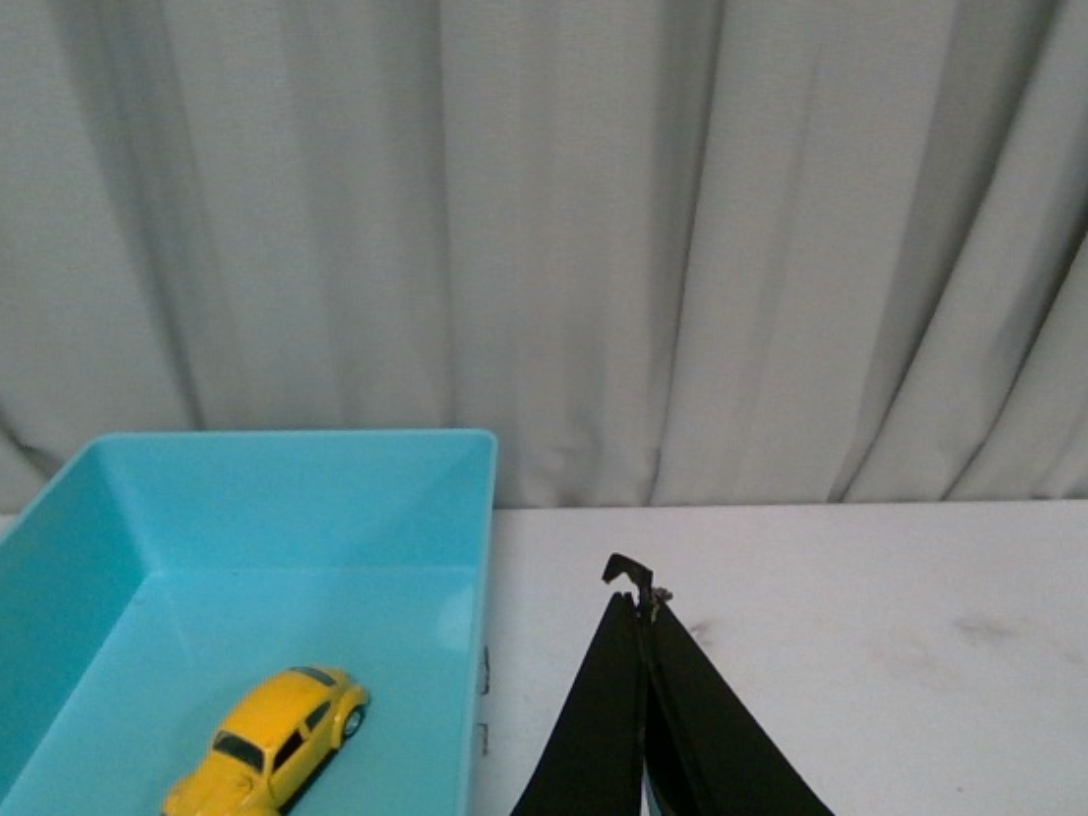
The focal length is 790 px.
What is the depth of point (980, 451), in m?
0.541
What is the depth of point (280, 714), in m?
0.355
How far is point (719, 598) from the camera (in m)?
0.490
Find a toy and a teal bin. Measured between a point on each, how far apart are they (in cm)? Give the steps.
Toy: at (221, 815), depth ≈ 32.5 cm
Teal bin: at (185, 567), depth ≈ 50.1 cm
Gap across the image ≈ 12.1 cm
Depth gap = 50.1 - 32.5 = 17.6 cm
Total distance = sqrt(gap across the image^2 + depth gap^2) = sqrt(12.1^2 + 17.6^2) = 21.4 cm
